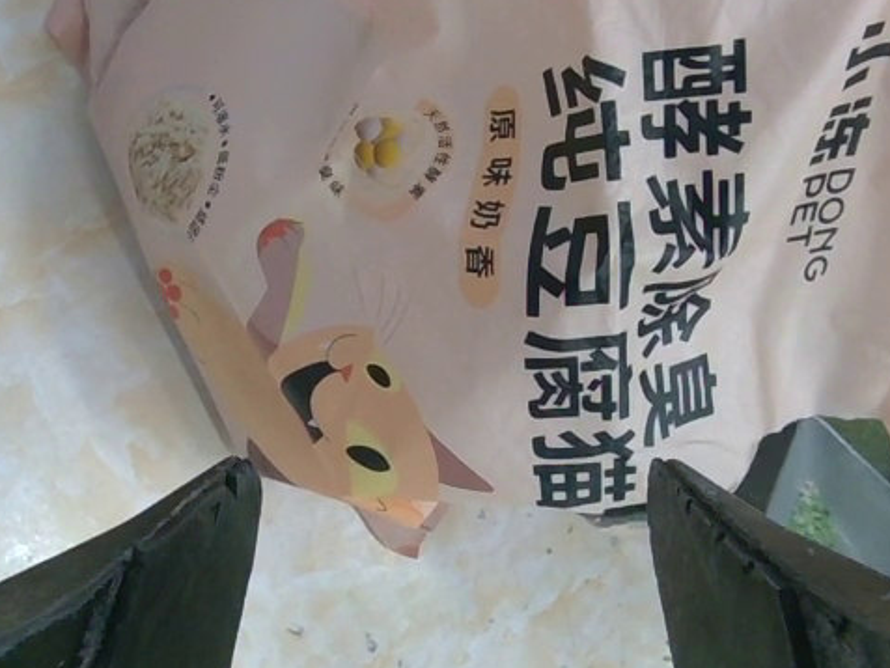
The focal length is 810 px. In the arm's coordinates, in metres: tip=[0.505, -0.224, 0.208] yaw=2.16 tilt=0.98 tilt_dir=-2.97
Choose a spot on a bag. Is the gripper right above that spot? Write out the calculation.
Bag: at (588, 194)
Going straight down, the gripper lands at: (195, 423)
Offset right in the image ~ 0.043 m
Offset up in the image ~ 0.060 m
Image right, in the arm's axes = (cos(yaw), sin(yaw)) = (cos(2.16), sin(2.16)) = (-0.556, 0.831)
Image up, in the arm's axes = (-sin(yaw), cos(yaw)) = (-0.831, -0.556)
Move = offset right * image right + offset up * image up = 0.043 * (-0.556, 0.831) + 0.060 * (-0.831, -0.556) = (-0.074, 0.002) m
Target = tip + move = (0.505, -0.224) + (-0.074, 0.002) = (0.431, -0.222) m
Length of the move = sqrt((-0.074)**2 + 0.002**2) = 0.074 m
Lined up (within 0.02 m)? 0.074 >= 0.02, so no
